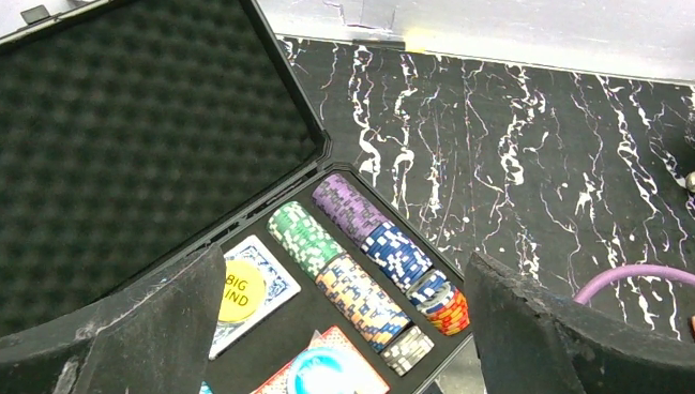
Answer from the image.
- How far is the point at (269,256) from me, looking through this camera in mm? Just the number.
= 399
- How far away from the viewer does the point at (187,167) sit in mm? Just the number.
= 417
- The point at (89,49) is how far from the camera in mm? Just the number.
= 374
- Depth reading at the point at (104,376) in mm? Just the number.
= 77
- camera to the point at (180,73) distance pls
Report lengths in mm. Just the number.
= 413
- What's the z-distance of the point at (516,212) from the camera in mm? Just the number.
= 514
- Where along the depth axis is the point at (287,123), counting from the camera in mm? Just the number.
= 460
